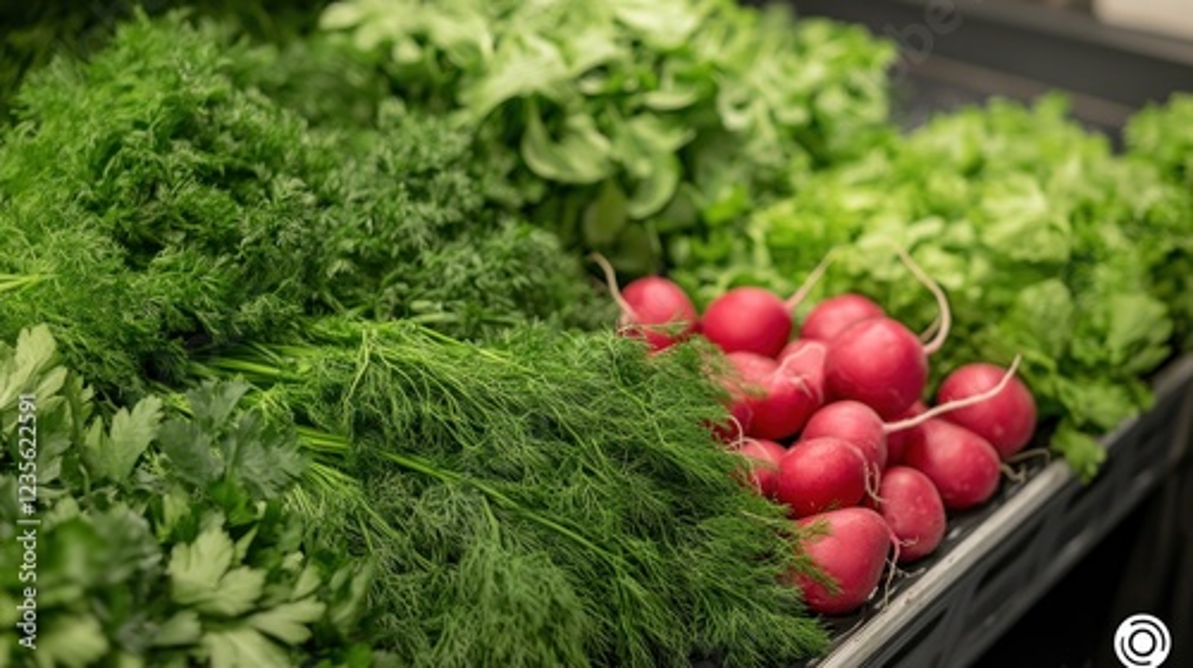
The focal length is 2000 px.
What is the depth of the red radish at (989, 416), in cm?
76.1
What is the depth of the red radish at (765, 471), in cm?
69.9
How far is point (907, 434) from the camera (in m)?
0.745
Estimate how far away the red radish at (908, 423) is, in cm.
71.8
